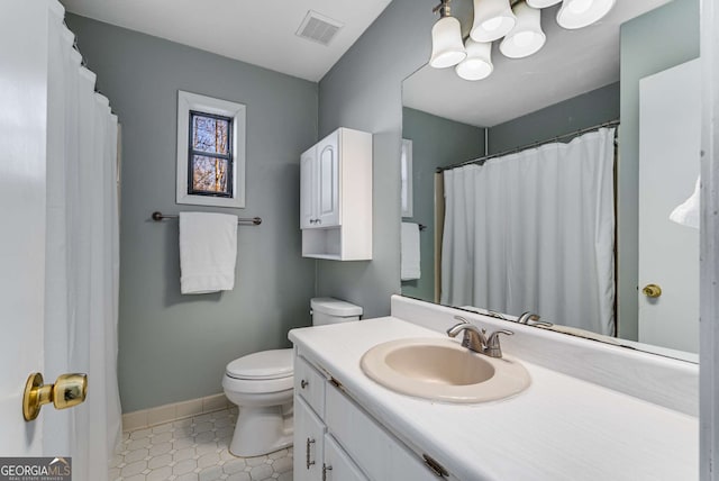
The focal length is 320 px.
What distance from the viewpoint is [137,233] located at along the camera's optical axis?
1999mm

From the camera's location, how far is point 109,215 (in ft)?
5.21

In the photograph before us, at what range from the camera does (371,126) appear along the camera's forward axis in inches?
76.0

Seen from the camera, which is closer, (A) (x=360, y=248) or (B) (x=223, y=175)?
(A) (x=360, y=248)

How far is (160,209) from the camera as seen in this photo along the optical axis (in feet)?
6.77

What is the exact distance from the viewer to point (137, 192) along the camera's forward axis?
78.8 inches

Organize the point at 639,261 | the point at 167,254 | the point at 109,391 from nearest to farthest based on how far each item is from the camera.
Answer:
the point at 639,261 → the point at 109,391 → the point at 167,254

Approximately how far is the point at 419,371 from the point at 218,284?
149cm

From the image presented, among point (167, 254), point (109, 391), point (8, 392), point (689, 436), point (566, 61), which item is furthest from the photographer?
point (167, 254)

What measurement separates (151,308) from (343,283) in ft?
3.99

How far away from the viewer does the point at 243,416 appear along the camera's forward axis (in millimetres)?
1773

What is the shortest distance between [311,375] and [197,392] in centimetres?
145

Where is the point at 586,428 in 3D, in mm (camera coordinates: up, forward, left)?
(-373, 644, -452)

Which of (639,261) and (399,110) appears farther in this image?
(399,110)

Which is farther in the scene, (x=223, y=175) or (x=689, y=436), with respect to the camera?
(x=223, y=175)

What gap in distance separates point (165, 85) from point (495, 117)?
203 cm

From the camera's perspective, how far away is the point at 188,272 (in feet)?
6.69

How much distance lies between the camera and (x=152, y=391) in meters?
2.03

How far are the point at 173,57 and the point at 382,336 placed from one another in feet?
7.19

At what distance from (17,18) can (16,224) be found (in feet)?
0.93

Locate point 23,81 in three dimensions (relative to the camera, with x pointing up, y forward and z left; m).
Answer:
(0.23, 0.46, 0.48)

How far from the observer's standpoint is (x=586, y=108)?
94 cm

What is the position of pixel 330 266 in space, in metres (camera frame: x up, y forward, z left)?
(-0.19, 2.39, 0.21)
